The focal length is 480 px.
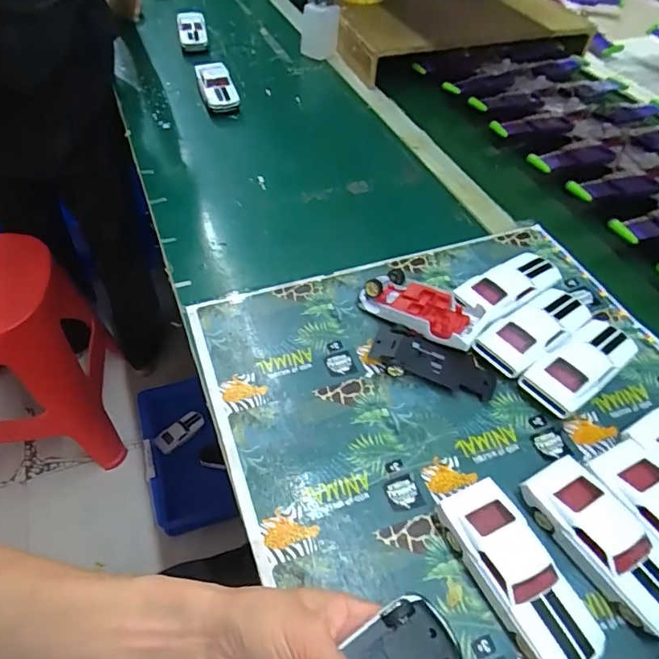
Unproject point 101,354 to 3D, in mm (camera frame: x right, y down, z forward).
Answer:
(-656, 72, 1322)

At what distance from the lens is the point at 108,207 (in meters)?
1.10

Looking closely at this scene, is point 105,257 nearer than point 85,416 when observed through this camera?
No

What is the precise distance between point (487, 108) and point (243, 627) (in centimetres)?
76.4

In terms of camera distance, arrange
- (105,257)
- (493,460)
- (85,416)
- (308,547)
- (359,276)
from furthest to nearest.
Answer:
1. (105,257)
2. (85,416)
3. (359,276)
4. (493,460)
5. (308,547)

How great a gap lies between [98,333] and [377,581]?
114.5 cm

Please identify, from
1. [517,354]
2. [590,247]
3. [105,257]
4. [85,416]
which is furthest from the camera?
[105,257]

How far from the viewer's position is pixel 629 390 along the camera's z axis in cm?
49.4

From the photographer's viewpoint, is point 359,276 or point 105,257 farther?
point 105,257

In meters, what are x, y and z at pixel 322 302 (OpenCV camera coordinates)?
(-0.010, -0.029, 0.546)

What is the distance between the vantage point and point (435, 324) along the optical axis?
0.50 meters

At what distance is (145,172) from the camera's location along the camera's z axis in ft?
2.28

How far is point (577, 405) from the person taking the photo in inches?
17.63

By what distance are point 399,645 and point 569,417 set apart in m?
0.27

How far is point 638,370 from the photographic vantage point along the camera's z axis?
50.8cm

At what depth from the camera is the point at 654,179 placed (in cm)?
69.3

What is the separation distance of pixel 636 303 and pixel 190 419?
0.98 meters

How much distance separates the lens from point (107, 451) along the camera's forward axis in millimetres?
1137

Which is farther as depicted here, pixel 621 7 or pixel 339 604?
pixel 621 7

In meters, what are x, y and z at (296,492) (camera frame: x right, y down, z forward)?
(-0.029, 0.138, 0.401)

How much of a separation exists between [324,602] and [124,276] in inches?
49.61

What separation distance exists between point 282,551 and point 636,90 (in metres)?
0.95

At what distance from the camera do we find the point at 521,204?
2.480 feet
